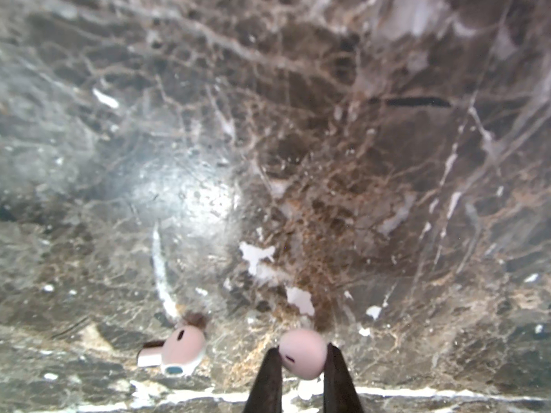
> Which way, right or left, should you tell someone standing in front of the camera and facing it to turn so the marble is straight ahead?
left
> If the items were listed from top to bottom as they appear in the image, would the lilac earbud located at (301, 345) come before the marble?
no
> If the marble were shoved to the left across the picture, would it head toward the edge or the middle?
the middle
